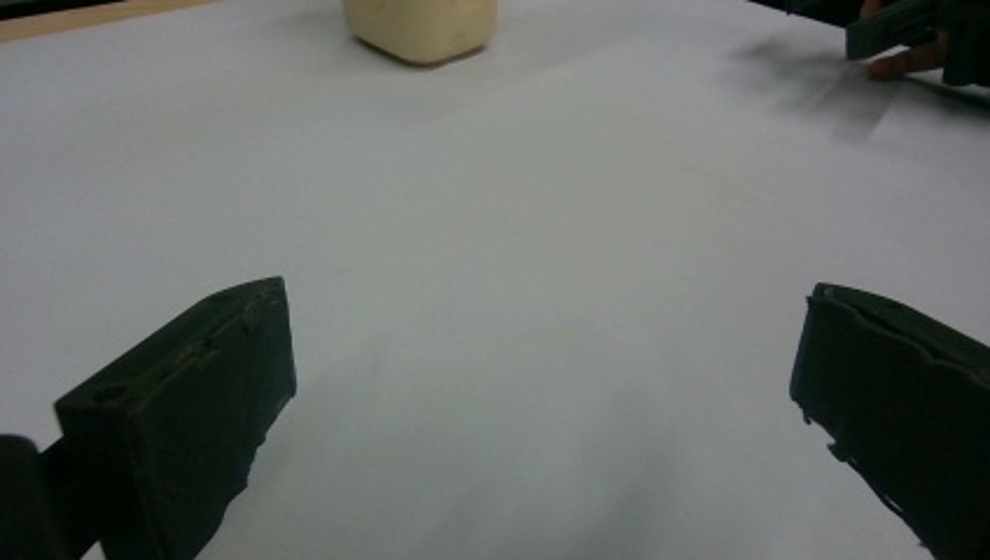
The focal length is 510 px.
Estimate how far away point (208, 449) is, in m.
0.067
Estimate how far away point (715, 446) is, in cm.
15.9
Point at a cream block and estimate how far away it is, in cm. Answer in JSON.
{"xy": [423, 29], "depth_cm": 30.5}
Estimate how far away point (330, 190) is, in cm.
23.0
